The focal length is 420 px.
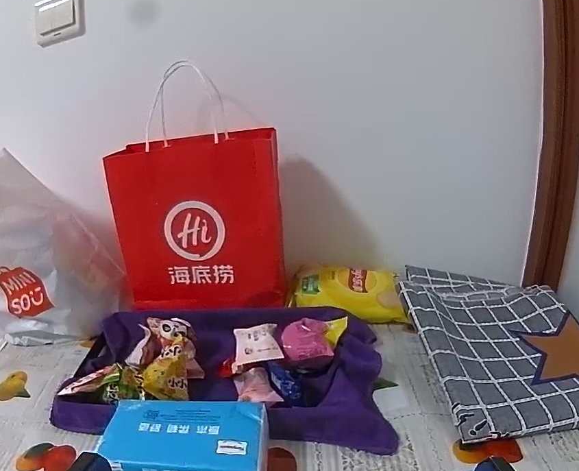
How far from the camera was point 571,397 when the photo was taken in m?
0.387

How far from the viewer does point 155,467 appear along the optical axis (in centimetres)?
31.0

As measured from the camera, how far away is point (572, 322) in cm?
52.1

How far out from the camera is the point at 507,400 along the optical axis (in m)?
0.401

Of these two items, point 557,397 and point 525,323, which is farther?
point 525,323

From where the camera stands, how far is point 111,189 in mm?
540

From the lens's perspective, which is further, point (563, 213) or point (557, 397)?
point (563, 213)

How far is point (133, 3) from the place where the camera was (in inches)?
22.38

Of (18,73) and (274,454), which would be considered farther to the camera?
(18,73)

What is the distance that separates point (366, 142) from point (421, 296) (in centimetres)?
25.0

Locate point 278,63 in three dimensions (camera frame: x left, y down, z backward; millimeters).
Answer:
(16, -265, -607)

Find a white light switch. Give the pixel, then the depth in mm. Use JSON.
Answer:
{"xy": [59, 18], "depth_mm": 562}

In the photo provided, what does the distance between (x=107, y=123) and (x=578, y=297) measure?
81.4 centimetres

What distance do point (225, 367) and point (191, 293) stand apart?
141 millimetres

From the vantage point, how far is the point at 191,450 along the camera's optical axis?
32.2cm

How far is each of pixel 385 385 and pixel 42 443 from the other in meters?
0.424

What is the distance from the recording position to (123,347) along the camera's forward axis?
1.820ft

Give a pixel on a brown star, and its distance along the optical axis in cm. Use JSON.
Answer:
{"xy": [571, 354], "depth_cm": 46.6}

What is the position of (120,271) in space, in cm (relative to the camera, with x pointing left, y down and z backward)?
(27.4, 4.8, -64.7)
